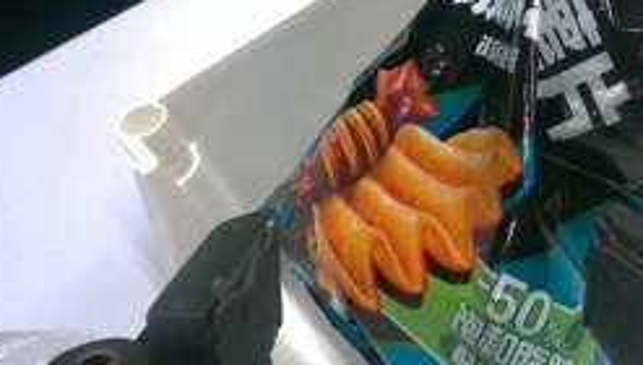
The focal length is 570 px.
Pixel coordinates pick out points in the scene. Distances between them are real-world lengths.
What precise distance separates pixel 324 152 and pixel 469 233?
71 millimetres

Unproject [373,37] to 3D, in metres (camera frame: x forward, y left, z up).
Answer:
(0.263, -0.025, 0.066)

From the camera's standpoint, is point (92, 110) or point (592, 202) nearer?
point (592, 202)

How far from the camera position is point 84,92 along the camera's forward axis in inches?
14.46

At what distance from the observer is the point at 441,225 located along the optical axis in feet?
0.521

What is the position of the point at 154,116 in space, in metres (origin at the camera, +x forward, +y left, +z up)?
(0.211, 0.058, 0.023)

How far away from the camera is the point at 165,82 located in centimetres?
35.8

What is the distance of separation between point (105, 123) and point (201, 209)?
0.151 m

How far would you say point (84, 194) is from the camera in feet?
1.010

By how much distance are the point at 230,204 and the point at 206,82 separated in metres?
0.053

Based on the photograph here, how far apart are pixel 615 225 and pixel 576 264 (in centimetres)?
6.2

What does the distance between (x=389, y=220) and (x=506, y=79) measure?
0.179ft

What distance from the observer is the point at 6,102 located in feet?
1.236

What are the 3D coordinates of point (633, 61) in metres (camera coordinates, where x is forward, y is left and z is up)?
(0.136, -0.078, 0.031)

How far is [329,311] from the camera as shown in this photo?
20.8 centimetres

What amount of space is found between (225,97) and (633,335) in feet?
0.595

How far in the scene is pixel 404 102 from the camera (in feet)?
0.602

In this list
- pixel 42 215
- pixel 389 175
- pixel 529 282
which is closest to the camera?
pixel 529 282

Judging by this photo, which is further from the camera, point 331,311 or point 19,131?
point 19,131

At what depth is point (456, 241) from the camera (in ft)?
0.502

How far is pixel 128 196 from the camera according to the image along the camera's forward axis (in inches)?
11.76

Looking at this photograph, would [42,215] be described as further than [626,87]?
Yes

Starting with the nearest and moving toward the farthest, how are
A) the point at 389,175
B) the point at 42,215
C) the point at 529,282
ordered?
1. the point at 529,282
2. the point at 389,175
3. the point at 42,215
